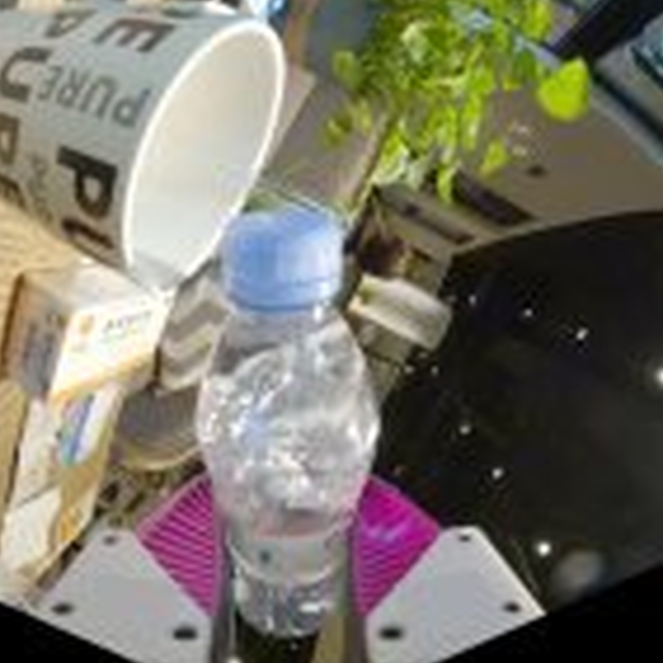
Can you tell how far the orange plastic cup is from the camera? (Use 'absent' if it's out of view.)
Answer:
absent
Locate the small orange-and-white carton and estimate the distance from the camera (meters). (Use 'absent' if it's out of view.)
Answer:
(72, 378), 0.232 metres
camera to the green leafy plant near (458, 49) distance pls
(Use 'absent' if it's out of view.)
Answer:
~0.269 metres
